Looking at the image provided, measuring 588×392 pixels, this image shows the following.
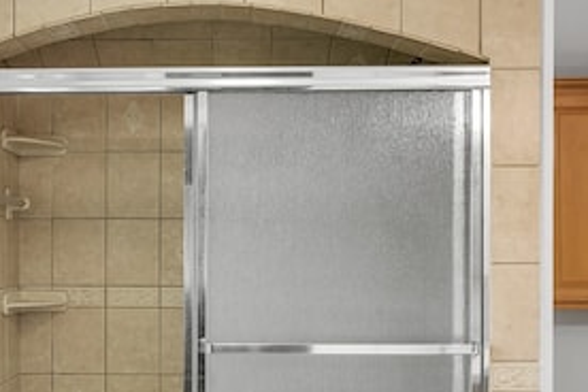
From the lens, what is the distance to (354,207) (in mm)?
2611

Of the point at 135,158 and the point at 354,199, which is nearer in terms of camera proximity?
the point at 354,199

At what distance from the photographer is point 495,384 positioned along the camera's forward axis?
2.57 metres

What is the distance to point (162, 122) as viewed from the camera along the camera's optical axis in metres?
3.60

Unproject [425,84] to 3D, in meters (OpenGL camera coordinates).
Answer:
(0.38, 0.33, -2.61)

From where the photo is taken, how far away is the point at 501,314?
2.58m

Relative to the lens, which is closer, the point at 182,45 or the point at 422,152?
the point at 422,152

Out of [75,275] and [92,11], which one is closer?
[92,11]

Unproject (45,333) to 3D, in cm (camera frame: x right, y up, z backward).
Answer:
(-106, -59, -357)

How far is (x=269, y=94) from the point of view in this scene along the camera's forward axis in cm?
261

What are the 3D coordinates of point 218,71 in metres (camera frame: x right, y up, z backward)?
(-0.23, 0.37, -2.60)

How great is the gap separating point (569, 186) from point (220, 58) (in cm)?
140

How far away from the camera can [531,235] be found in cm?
259

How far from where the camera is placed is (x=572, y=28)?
3281mm

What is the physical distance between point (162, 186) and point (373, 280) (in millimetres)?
1329

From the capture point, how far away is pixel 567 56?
10.7ft

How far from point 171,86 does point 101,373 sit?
155 cm

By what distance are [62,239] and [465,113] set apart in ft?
5.97

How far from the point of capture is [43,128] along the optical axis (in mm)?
3572

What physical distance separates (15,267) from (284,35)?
146cm

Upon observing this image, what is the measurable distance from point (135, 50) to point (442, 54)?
1.36 meters
